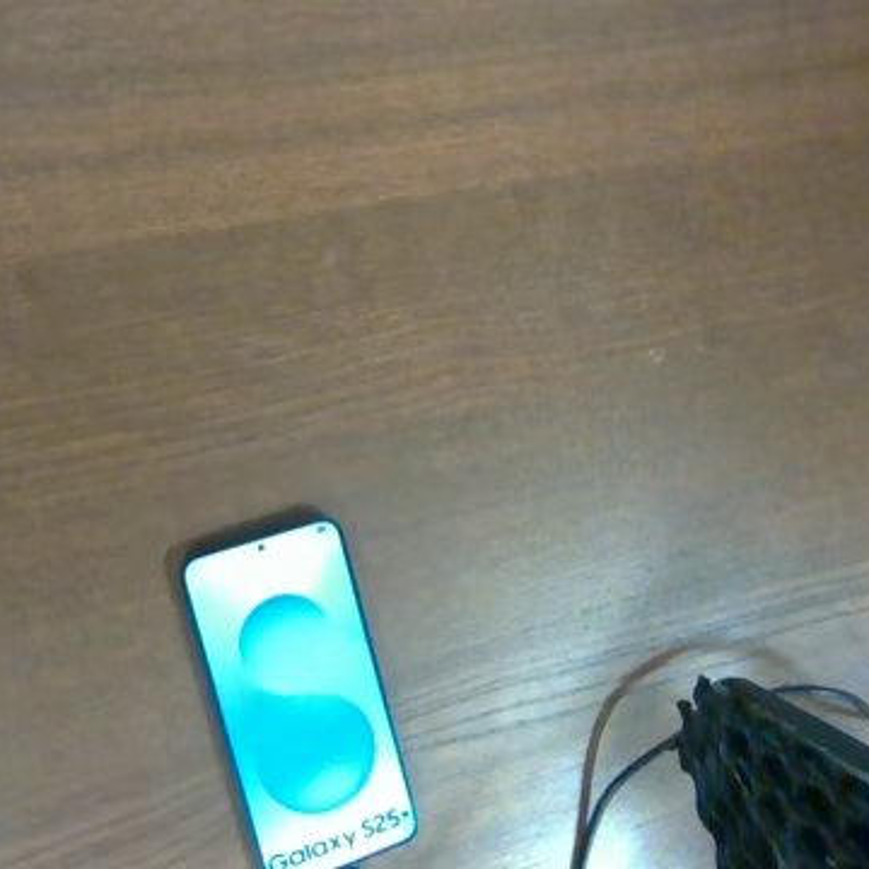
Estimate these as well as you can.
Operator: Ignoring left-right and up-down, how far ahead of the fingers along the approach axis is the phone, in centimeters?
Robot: 20.0 cm forward.
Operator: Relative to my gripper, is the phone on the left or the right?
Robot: Easy: left.
